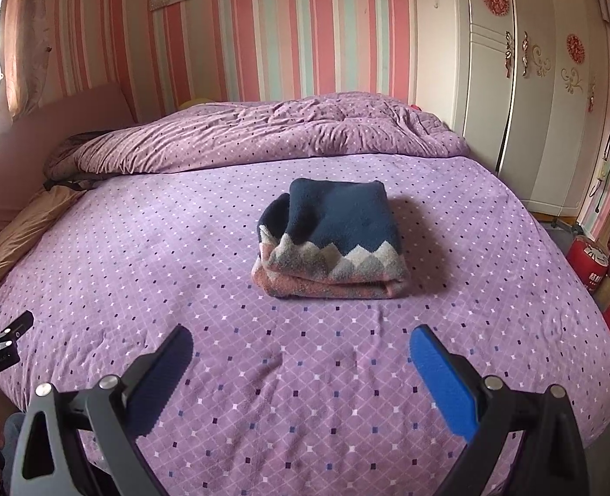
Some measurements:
[request] the depth at pixel (313, 61)? A rough figure will do.
[reply] Roughly 149 centimetres.
[request] Pixel (269, 417) is it farther from camera than pixel (273, 346)? (yes/no)
[reply] No.
[request] Verify: pixel (345, 435) has smaller depth from the camera than pixel (450, 217). (yes/no)
[reply] Yes.
[request] From the camera, how far is pixel (514, 361)? A rough figure will do.
[reply] 30 centimetres.
